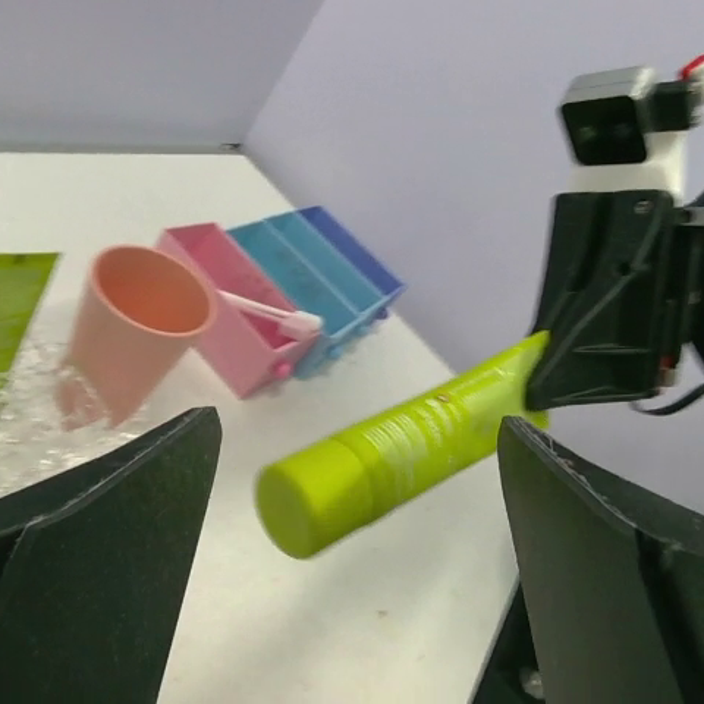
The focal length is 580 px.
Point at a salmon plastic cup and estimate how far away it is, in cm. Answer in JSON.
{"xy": [148, 307], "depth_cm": 44.9}
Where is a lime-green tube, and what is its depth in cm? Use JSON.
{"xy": [335, 487], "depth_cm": 15.8}
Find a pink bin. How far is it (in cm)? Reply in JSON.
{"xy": [247, 351], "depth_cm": 54.2}
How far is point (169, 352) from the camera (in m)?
0.394
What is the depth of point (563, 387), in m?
0.251
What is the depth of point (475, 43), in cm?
76.2
